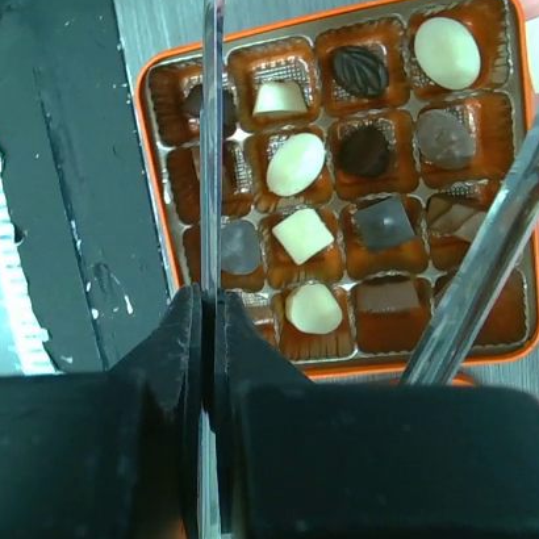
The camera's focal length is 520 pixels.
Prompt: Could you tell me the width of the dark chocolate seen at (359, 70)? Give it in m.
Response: Probably around 0.028m.

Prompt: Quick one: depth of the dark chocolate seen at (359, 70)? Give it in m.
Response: Somewhere near 0.273m.

